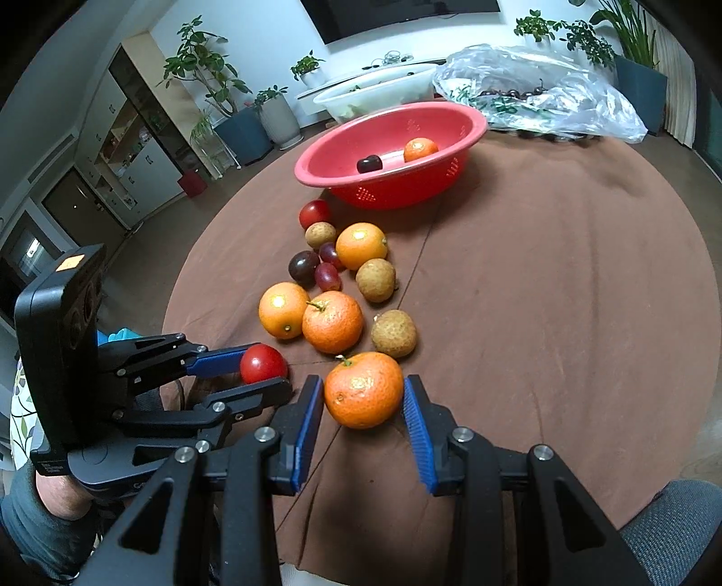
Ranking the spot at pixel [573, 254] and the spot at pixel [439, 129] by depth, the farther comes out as the spot at pixel [439, 129].
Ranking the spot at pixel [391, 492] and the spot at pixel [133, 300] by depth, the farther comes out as the spot at pixel [133, 300].
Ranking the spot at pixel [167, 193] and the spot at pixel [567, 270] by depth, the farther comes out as the spot at pixel [167, 193].
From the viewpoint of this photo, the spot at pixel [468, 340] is 0.148 m away.
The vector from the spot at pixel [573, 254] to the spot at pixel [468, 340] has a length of 0.104 m.
